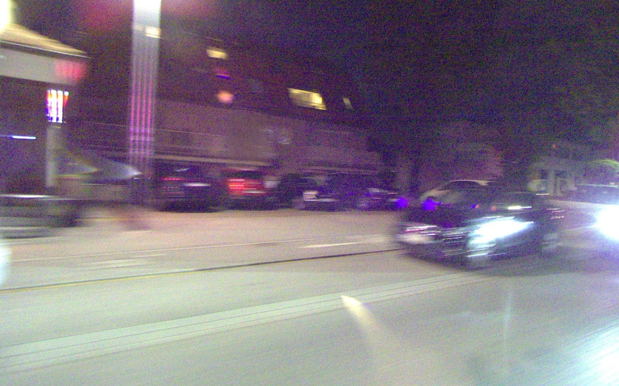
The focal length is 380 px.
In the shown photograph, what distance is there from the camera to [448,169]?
25366mm

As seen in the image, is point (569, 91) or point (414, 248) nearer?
point (414, 248)

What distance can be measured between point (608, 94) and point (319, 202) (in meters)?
10.0

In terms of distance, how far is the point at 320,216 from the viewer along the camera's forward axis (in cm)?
1251

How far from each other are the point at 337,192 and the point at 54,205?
9.79 meters

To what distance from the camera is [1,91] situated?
30.5ft

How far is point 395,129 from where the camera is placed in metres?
19.6

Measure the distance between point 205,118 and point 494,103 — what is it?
15.8 meters

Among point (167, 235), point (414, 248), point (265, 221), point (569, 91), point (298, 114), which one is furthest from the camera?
point (298, 114)

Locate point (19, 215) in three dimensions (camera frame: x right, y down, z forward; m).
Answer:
(-5.94, 0.44, 7.45)

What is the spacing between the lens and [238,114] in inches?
875

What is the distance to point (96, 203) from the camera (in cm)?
1294

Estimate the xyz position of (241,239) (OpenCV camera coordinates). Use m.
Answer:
(-1.48, 0.96, 8.17)

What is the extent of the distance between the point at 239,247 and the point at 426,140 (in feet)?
51.6

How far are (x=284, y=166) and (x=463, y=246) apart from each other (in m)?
18.0

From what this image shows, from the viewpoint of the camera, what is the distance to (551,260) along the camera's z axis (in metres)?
7.85

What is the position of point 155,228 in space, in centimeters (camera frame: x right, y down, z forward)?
(-355, 80, 853)

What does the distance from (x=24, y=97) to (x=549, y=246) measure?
14.2 meters

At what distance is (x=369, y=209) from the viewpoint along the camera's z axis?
52.8 feet

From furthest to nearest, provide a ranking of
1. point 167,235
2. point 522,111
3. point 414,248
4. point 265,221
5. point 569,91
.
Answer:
point 522,111, point 569,91, point 265,221, point 167,235, point 414,248

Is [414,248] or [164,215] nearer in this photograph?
[414,248]

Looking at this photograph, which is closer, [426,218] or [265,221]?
[426,218]

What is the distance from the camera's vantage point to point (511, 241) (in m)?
7.57
